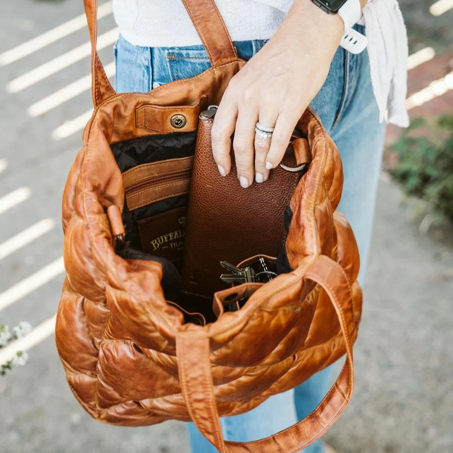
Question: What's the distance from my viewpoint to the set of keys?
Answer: Roughly 31 inches from the viewpoint.

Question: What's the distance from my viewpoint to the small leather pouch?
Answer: Roughly 34 inches from the viewpoint.

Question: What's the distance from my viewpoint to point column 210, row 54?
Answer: Roughly 32 inches from the viewpoint.

